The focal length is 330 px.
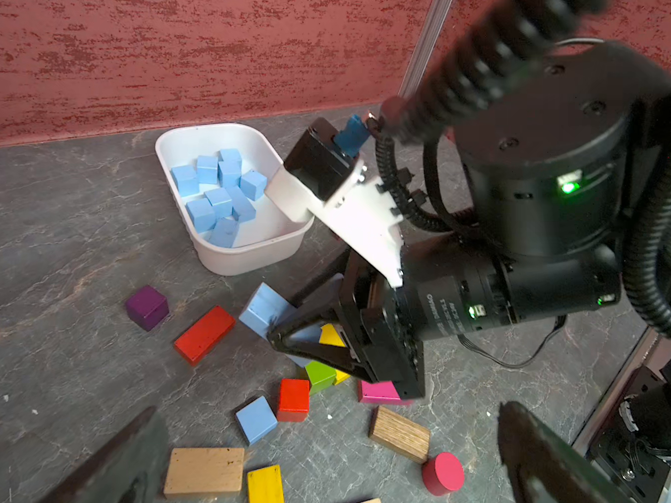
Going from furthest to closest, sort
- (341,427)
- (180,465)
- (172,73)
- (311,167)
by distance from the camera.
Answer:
(172,73) → (341,427) → (180,465) → (311,167)

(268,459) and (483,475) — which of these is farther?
(483,475)

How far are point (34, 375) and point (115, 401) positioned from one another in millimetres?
79

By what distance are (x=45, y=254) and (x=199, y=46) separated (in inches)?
14.96

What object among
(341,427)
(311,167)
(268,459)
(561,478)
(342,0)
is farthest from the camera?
(342,0)

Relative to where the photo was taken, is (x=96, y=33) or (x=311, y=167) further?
(x=96, y=33)

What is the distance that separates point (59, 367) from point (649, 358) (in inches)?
31.15

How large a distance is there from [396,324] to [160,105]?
59.8cm

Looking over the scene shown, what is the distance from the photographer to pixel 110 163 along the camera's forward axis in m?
0.51

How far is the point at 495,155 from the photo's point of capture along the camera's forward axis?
0.402 feet

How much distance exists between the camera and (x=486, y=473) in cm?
37.4

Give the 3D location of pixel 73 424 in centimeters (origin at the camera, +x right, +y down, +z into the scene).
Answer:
(-23.4, 14.4, 30.7)

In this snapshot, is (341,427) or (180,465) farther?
(341,427)

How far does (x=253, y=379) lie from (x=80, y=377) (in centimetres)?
16.3

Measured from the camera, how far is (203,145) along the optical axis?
0.53m

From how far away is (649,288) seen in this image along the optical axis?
138mm

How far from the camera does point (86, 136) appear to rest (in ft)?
1.79

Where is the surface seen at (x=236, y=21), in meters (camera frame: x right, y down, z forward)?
(-0.170, -0.371, 0.551)

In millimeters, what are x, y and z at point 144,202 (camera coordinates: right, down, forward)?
(-277, -67, 479)

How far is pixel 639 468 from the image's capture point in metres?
0.41

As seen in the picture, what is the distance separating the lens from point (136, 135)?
0.56 metres

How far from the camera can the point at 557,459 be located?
0.07 meters

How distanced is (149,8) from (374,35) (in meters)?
0.47
